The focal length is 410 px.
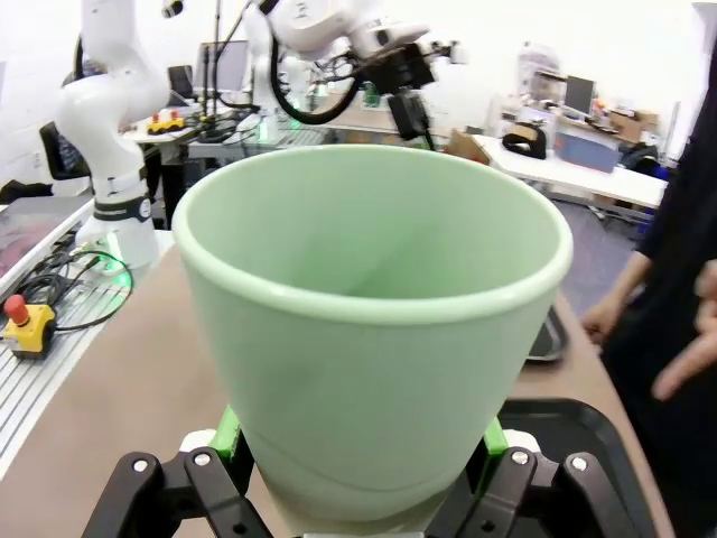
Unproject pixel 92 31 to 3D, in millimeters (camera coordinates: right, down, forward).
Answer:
(-472, -435, 505)

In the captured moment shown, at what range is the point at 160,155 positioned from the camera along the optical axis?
217.3cm

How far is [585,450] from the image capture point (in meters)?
0.320

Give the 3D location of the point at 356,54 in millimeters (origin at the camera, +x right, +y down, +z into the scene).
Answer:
(-4, -322, 522)

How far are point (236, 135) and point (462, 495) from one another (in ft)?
5.924

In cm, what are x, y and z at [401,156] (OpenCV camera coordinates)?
(1.2, -3.6, 11.6)

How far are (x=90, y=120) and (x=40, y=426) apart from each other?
519 millimetres

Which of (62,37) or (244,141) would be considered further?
(62,37)

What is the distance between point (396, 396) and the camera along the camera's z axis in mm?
64

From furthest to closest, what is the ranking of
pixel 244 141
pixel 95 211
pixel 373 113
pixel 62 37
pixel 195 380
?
pixel 62 37 → pixel 373 113 → pixel 244 141 → pixel 95 211 → pixel 195 380

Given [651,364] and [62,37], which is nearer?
[651,364]

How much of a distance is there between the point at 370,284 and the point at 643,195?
157.3cm

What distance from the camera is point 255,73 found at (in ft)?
5.210

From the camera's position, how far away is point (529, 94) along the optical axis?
4397 mm

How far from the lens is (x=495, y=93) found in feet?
14.721

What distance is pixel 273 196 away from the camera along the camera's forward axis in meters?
0.113

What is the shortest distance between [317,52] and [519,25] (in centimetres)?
482.8

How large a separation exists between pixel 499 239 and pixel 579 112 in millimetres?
4156

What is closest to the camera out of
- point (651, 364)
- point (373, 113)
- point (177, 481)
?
point (177, 481)

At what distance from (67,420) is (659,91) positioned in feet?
17.247

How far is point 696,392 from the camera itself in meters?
0.340

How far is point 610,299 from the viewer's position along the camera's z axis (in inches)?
24.60

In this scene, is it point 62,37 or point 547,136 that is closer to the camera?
point 547,136
